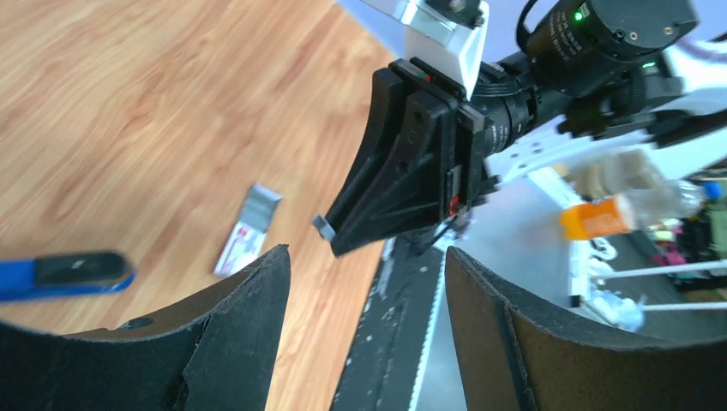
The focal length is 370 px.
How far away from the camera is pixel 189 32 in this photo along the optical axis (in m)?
0.49

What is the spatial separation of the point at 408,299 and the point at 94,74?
0.49 meters

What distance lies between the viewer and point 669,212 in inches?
31.11

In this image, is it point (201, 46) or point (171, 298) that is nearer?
point (171, 298)

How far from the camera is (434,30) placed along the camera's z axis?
0.18 metres

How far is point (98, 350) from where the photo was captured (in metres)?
0.04

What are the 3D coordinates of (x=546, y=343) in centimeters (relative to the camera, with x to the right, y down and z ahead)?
(3.1, 2.4, 6.6)

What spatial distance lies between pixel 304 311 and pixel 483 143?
13.44 inches

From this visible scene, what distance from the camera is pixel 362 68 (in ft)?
2.18

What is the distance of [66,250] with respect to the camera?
351mm

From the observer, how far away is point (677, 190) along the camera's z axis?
30.71 inches

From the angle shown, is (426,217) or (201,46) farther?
(201,46)

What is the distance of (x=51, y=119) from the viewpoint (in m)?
0.37

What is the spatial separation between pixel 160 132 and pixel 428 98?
361mm

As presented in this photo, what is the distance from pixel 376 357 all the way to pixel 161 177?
356 mm

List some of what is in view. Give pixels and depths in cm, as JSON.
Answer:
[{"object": "stapler", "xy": [69, 272], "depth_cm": 30.3}]

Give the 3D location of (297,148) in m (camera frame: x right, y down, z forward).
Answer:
(-0.105, -0.088, 0.535)

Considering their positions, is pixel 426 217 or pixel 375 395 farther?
pixel 375 395
